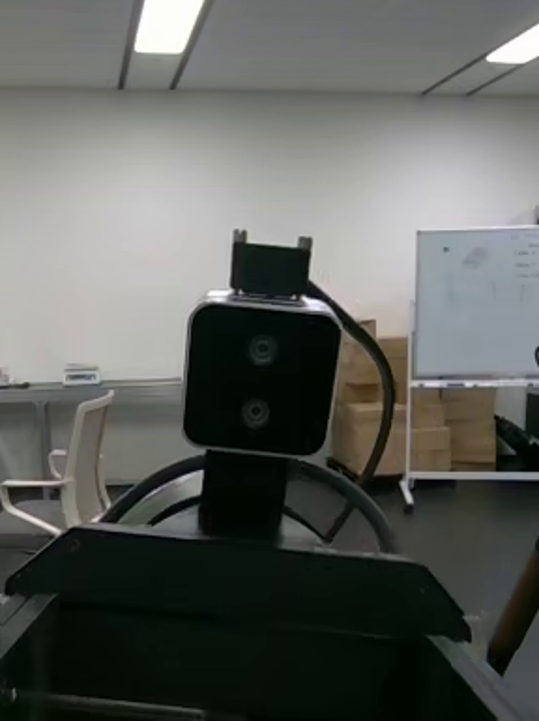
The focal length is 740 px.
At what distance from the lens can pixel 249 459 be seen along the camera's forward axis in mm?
212

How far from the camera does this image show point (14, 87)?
489.0 centimetres

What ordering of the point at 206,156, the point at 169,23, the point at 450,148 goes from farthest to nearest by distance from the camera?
the point at 450,148 → the point at 206,156 → the point at 169,23

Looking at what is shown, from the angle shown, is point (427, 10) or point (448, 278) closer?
point (427, 10)

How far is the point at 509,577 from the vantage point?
11.643 ft

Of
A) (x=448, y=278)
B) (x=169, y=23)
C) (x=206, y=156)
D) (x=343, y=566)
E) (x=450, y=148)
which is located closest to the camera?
(x=343, y=566)

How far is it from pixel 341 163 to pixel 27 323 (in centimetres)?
244.9

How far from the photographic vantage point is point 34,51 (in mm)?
4258

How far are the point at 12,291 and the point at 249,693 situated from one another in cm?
505.1

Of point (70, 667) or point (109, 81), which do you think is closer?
point (70, 667)

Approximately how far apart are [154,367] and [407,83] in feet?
8.49

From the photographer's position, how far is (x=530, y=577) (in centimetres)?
108.1

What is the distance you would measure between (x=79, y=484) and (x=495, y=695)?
9.157 feet

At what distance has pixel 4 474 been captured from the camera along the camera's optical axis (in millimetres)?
4881

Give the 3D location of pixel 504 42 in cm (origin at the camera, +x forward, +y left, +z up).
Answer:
(463.6, -134.6, 182.5)

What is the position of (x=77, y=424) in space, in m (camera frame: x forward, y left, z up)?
(2.711, 0.720, -0.239)

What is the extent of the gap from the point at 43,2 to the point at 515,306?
10.606 feet

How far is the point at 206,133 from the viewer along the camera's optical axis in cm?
519.4

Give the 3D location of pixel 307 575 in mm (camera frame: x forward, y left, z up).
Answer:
(178, -9, -53)

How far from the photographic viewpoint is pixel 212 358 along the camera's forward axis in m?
0.20

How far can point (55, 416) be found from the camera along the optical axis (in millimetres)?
4932

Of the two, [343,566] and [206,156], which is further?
[206,156]

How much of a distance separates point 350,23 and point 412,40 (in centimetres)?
48.2
